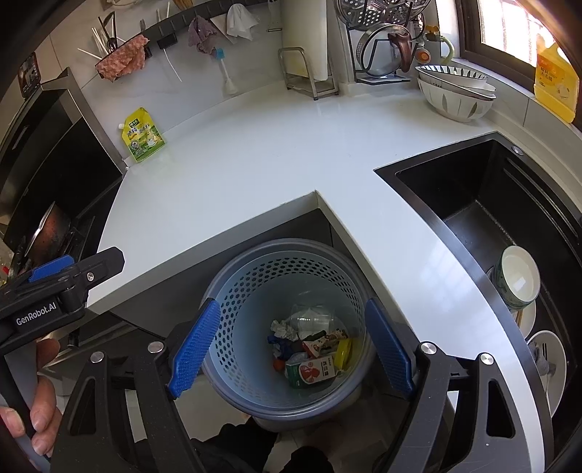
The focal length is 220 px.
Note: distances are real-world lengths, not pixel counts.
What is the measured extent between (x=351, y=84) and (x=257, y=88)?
34.1 centimetres

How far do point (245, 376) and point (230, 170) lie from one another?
37.3 centimetres

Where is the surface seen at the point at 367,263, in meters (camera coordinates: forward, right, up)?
(0.233, 0.081, -0.017)

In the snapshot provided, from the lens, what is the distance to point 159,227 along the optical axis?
0.350 meters

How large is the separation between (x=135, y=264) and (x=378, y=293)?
1.220ft

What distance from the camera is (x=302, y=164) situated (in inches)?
13.87

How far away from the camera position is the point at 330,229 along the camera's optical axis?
373 millimetres

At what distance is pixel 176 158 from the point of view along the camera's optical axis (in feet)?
1.675

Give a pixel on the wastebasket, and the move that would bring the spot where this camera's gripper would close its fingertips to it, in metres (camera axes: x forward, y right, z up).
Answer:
[232, 309], offset (0.253, -0.109, -0.073)

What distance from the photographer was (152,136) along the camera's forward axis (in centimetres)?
59.1

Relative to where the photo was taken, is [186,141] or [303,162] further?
[186,141]

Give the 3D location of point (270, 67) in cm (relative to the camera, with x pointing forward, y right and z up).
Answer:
(58.4, -7.6, 62.7)

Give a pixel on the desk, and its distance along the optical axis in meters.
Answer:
[236, 163], 0.403 meters

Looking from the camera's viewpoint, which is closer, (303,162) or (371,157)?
(371,157)

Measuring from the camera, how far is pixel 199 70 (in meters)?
0.509

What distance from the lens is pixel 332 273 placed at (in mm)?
356

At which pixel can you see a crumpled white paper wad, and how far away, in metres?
(284,329), 0.488 metres

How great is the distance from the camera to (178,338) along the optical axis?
78 millimetres

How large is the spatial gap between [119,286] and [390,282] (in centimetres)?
40.5

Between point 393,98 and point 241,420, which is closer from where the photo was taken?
point 393,98

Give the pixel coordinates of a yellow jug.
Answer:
[555,87]

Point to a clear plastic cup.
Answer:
(313, 318)

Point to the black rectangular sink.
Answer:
(491,218)
